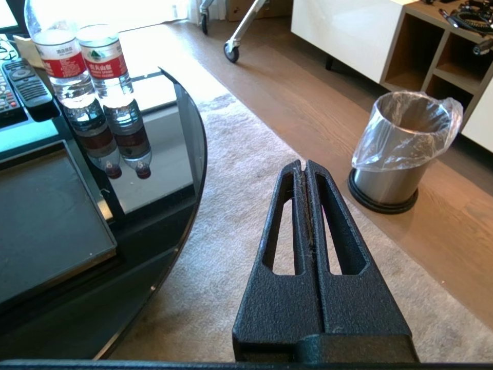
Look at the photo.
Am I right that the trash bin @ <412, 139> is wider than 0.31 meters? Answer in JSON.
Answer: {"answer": false}
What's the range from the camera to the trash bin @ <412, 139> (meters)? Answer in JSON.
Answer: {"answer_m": 0.824}
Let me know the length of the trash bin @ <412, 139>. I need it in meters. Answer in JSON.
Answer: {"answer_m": 0.362}
